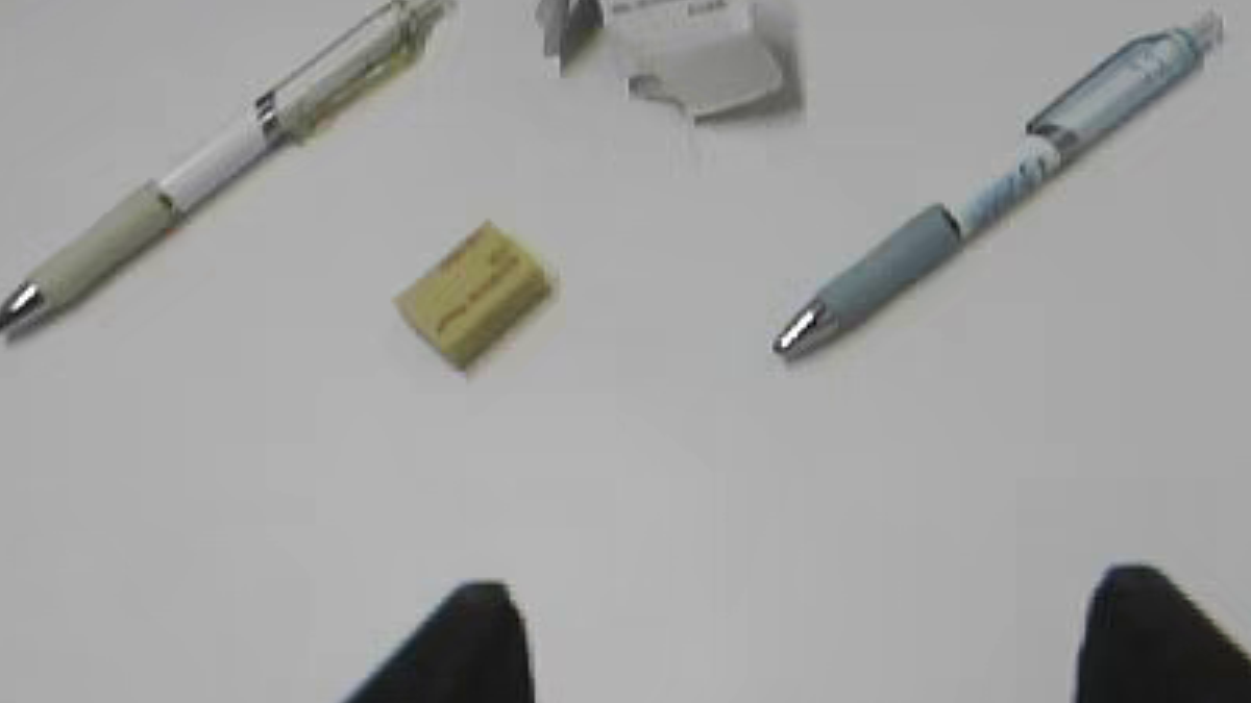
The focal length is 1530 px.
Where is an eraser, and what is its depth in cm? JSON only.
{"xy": [486, 285], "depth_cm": 37.4}
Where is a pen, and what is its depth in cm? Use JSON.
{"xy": [1146, 67], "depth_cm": 38.9}
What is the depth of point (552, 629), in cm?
34.5
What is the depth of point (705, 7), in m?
0.383
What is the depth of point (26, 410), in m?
0.380
